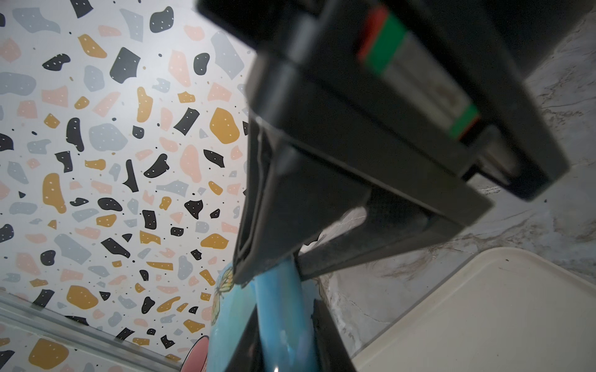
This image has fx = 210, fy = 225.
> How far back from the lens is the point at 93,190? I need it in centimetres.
41.6 cm
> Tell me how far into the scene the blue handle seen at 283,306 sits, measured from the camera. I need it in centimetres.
7.7 cm
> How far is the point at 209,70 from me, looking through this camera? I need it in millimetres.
397 mm
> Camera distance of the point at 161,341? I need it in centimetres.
55.4 cm
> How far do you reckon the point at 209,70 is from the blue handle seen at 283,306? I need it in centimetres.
44.1 cm
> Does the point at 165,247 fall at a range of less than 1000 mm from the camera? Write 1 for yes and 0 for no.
1
